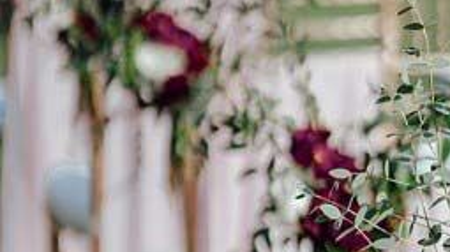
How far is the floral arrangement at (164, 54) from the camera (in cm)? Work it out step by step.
Endpoints: (161, 9), (161, 111)
Actual span ~ 20.1 cm
Span in the image = 111 - 9 = 102 px
Focal length ~ 1610 px
Distance = focal length * actual span / span in the image = 1610 * 20.1 / 102 = 317.3 cm
